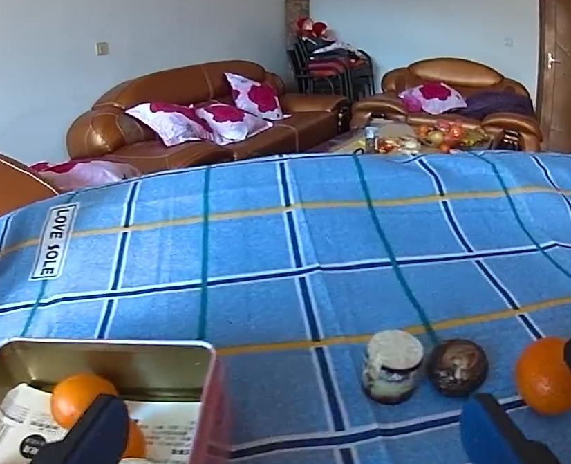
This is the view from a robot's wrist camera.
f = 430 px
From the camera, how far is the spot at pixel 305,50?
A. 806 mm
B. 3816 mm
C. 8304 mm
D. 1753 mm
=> B
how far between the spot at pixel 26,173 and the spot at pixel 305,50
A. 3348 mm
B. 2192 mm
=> A
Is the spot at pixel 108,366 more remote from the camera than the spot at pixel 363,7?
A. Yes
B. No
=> B
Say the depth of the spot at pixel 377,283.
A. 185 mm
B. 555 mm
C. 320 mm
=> C
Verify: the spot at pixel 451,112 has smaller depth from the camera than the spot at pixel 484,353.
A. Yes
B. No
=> B
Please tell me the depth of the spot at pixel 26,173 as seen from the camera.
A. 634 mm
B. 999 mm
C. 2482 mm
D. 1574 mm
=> B
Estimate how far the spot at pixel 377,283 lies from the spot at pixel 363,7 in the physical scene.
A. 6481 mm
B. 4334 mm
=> B
